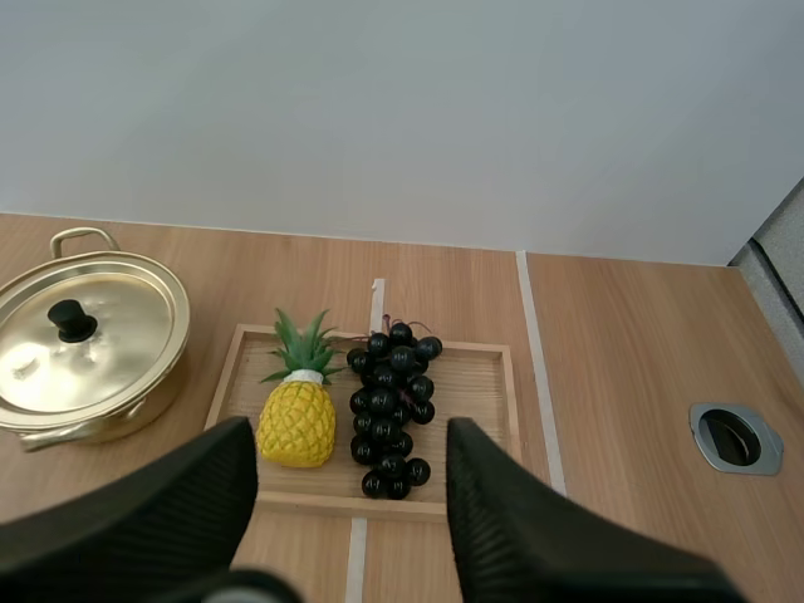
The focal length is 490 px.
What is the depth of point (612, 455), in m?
0.429
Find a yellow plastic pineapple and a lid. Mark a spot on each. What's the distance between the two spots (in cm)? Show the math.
Yellow plastic pineapple: pixel (297, 420), depth ≈ 36.1 cm
Lid: pixel (93, 323), depth ≈ 38.3 cm
Gap across the image ≈ 18.1 cm
Depth gap = 38.3 − 36.1 = 2.2 cm
Distance = √(gap across the image² + depth gap²) = √(18.1² + 2.2²) = 18.2 cm
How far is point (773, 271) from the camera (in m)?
0.546
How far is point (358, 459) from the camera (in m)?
0.374
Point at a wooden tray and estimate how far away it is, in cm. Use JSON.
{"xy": [472, 373], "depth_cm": 46.1}
